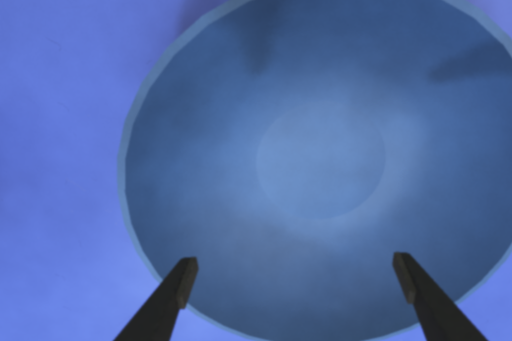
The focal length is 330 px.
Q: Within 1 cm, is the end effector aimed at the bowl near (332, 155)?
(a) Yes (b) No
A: (b) No
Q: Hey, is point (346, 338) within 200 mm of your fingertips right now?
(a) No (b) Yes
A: (b) Yes
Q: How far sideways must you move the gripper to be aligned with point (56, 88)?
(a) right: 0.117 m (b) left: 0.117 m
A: (b) left: 0.117 m
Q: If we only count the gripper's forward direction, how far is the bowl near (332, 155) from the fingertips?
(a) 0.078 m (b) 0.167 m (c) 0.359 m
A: (a) 0.078 m
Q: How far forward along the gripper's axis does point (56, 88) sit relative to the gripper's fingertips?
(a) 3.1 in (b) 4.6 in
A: (a) 3.1 in
